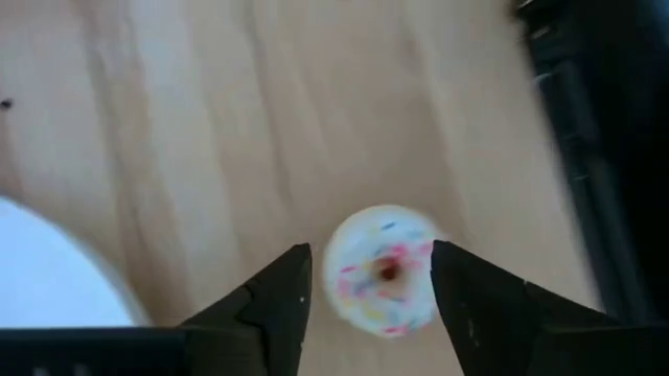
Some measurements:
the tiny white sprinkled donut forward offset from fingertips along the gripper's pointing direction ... 0.011 m
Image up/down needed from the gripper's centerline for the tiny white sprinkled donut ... Down
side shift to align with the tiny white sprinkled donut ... Right: 0.006 m
